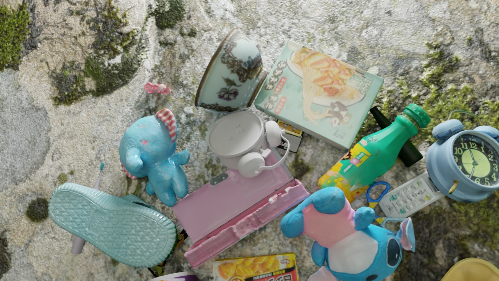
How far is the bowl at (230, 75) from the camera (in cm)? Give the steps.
Opposite edges: (237, 29), (197, 106)
Real span ≈ 16.2 cm
Apparent span = sqrt((237 - 197)^2 + (106 - 29)^2) = 87 px
Focal length ≈ 360 px
Depth = focal length * real span / apparent span = 360 * 16.2 / 87 = 67.0 cm
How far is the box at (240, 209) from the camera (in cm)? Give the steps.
Opposite edges: (184, 255), (299, 181)
Real span ≈ 24.3 cm
Apparent span = sqrt((299 - 184)^2 + (255 - 181)^2) = 137 px
Depth = focal length * real span / apparent span = 360 * 24.3 / 137 = 63.9 cm
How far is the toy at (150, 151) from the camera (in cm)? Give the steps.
Opposite edges: (166, 108), (167, 206)
Real span ≈ 18.5 cm
Apparent span = sqrt((167 - 166)^2 + (206 - 108)^2) = 98 px
Depth = focal length * real span / apparent span = 360 * 18.5 / 98 = 68.0 cm
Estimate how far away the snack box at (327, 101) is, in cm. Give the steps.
Opposite edges: (268, 72), (365, 118)
Real span ≈ 19.9 cm
Apparent span = sqrt((365 - 268)^2 + (118 - 72)^2) = 107 px
Depth = focal length * real span / apparent span = 360 * 19.9 / 107 = 67.0 cm
